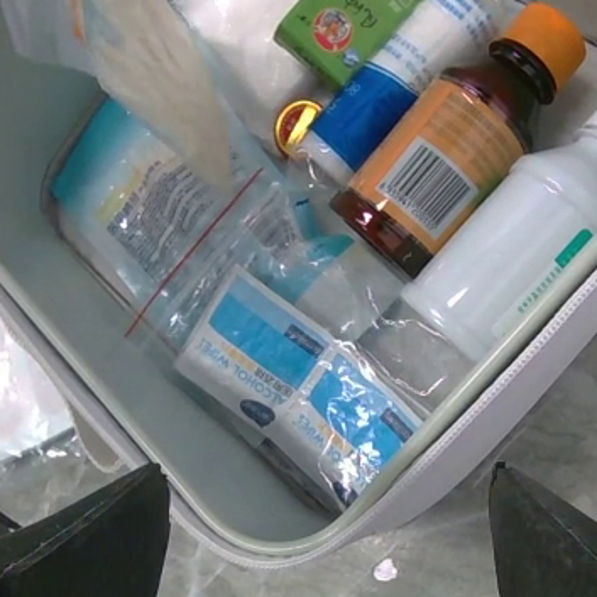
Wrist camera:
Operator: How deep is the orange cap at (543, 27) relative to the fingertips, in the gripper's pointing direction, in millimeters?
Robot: 158 mm.
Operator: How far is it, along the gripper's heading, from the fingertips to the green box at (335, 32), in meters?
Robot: 0.189 m.
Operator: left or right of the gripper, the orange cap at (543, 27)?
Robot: Right.
